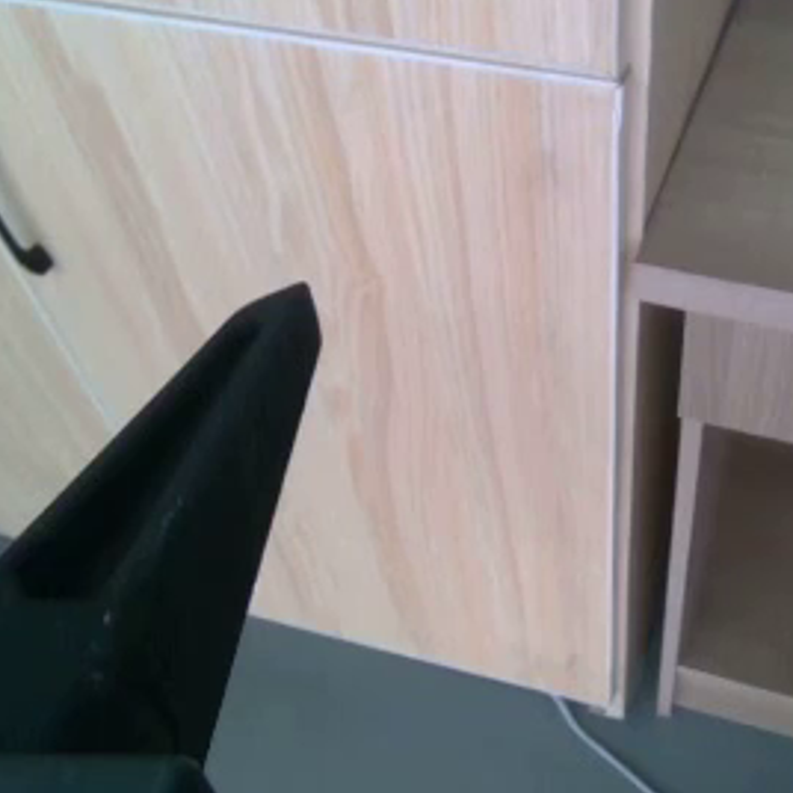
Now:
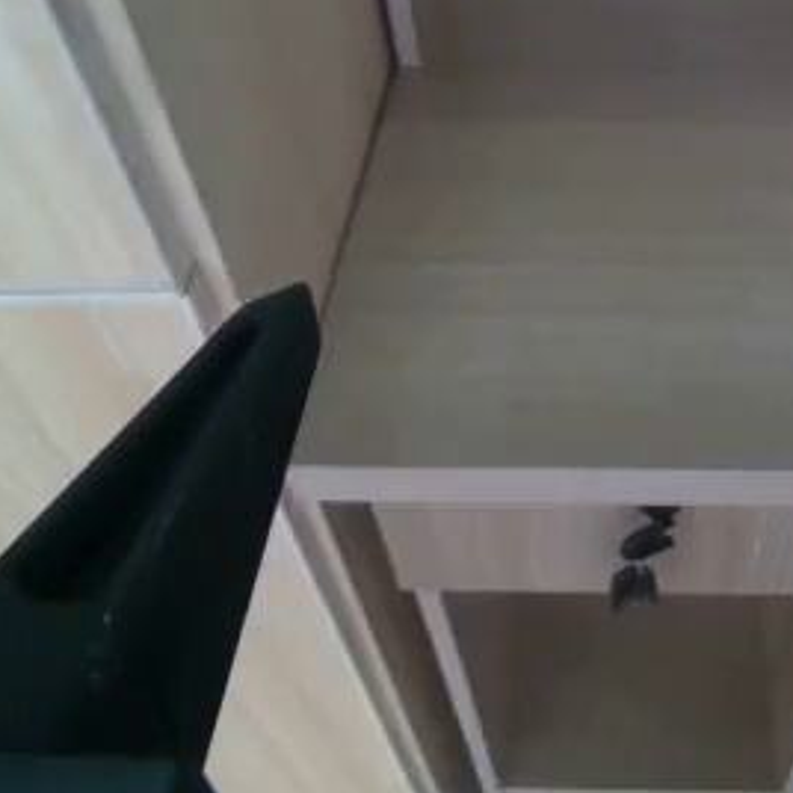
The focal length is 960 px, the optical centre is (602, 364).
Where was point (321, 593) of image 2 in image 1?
[615, 387]
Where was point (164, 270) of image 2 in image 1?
[612, 62]
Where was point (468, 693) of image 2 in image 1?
[687, 549]
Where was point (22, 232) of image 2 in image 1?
[519, 10]
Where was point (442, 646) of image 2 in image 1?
[683, 491]
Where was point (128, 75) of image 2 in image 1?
out of view
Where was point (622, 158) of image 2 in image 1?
out of view
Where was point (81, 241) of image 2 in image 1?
[561, 24]
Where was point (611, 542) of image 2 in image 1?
out of view
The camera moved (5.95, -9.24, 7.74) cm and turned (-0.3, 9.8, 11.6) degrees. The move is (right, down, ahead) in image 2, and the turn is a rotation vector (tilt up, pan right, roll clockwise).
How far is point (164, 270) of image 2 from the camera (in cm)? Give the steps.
Same point in image 1: (612, 62)
Lens distortion: small
Corrected for the turn = (612, 62) rotated by (0.3, -9.8, -11.6) degrees = (384, 72)
Disparity in x = 384 - 164 = 220 px
Pixels from centre = 384 - 602 = -218 px
Depth = (focal length × move right - pixels from centre × move ahead) / disparity = (960 × 5.95 - (-218) × 7.74) / 220 = (5712 - (-1687.32)) / 220 = 7399.32 / 220 = 33.6 cm
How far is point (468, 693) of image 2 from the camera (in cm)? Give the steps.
Same point in image 1: (687, 549)
Lens distortion: small
Corrected for the turn = (687, 549) rotated by (0.3, -9.8, -11.6) degrees = (558, 539)
Disparity in y = 539 - 693 = -154 px
Pixels from centre = 539 - 364 = 175 px
Depth = (focal length × move down - pixels from centre × move ahead) / disparity = (960 × (-9.24) - 175 × 7.74) / (-154) = (-8870.4 - 1354.5) / (-154) = -10224.9 / (-154) = 66.4 cm
